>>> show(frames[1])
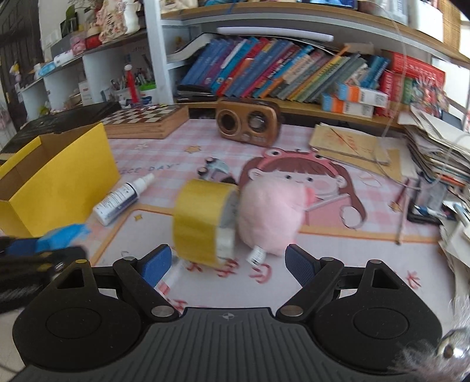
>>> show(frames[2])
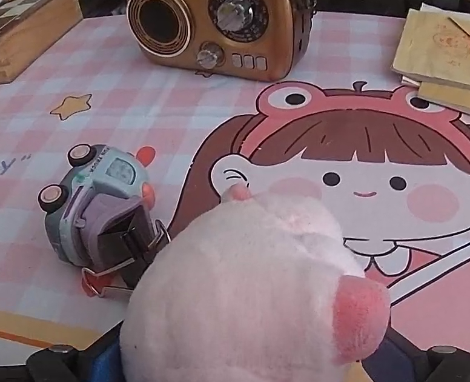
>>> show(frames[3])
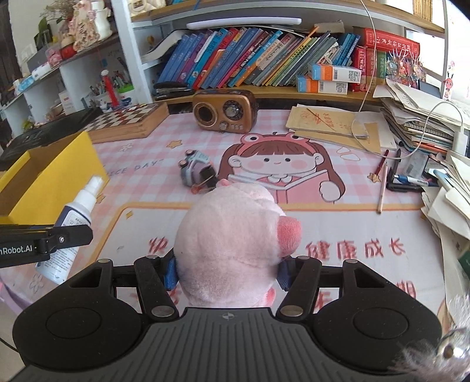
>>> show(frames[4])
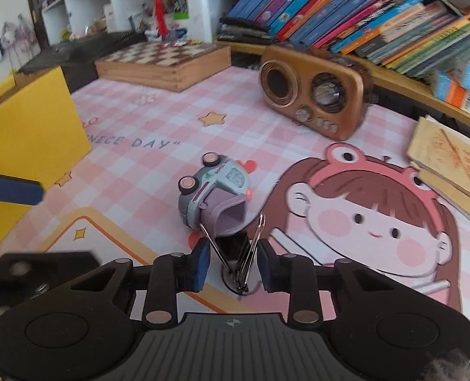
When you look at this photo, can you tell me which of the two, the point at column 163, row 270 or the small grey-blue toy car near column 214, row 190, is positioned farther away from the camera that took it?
The small grey-blue toy car near column 214, row 190
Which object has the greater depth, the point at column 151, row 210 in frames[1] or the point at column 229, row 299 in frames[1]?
The point at column 151, row 210 in frames[1]
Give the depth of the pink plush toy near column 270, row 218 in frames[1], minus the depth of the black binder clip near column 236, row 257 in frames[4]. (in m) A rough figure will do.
0.03m
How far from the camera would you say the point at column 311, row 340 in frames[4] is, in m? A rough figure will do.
0.05m
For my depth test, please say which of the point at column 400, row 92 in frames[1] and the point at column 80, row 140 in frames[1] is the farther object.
The point at column 400, row 92 in frames[1]
